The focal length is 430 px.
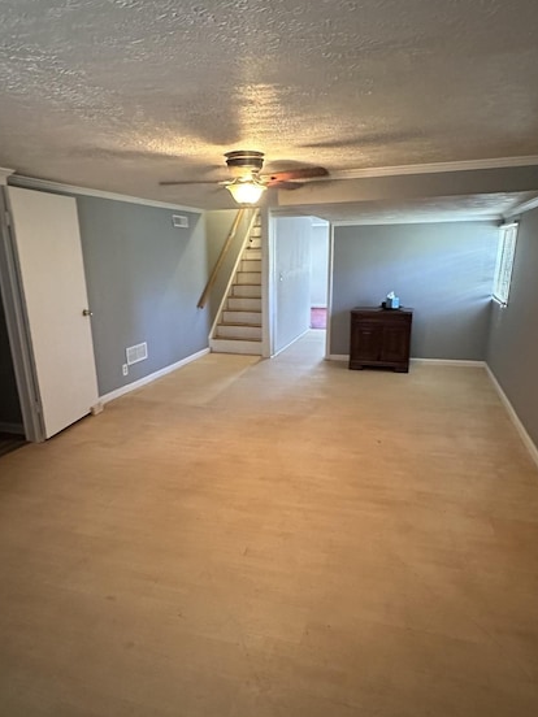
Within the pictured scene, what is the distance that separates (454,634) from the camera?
170cm

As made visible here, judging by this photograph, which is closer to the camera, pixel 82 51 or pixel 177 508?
pixel 82 51

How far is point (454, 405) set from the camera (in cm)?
426

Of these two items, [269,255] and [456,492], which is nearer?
[456,492]

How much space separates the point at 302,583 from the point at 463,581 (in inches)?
30.1

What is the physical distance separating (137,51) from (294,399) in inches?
138

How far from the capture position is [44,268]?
137 inches

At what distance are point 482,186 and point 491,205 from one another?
1.22 m

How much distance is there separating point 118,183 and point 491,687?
4072 mm

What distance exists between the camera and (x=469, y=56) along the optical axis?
1.36 m

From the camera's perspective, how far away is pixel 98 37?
1240mm

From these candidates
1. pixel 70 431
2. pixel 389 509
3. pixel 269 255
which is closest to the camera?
pixel 389 509

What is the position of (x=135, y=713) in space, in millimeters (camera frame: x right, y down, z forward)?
(-453, 1218, 1429)

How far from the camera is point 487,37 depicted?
123cm

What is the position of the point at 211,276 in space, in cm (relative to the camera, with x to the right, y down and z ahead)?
(-84, -119, 645)

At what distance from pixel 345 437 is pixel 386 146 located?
7.06 feet

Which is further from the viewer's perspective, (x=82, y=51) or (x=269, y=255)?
(x=269, y=255)

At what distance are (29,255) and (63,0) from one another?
104 inches

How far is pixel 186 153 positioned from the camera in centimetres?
266

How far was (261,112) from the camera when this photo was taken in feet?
6.25

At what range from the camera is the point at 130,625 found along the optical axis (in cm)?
178

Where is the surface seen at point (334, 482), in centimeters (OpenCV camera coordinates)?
(45, 85, 287)

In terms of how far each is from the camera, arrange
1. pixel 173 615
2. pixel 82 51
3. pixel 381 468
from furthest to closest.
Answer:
pixel 381 468, pixel 173 615, pixel 82 51
